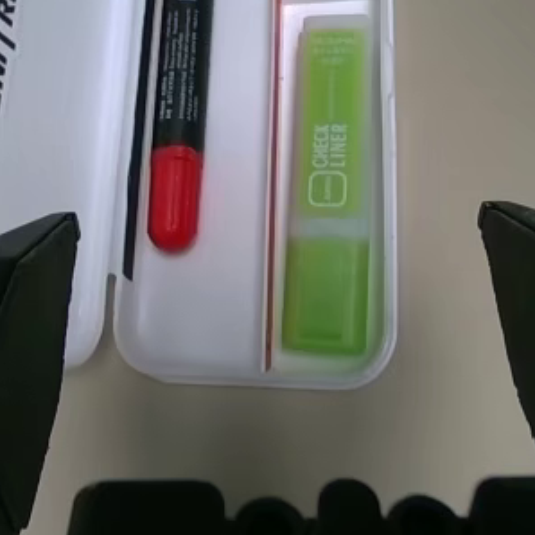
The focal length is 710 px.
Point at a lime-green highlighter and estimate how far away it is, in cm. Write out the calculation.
Pixel: (334, 178)
Edge pixels: (324, 354), (339, 17)
Size in pixels = sqrt((339 - 324)^2 + (354 - 17)^2) = 337 px
Real size: about 11.4 cm
Depth = focal length * real size / size in pixels = 710 * 11.4 / 337 = 24.0 cm
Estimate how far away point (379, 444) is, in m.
0.208
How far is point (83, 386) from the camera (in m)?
0.231
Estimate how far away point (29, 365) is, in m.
0.100
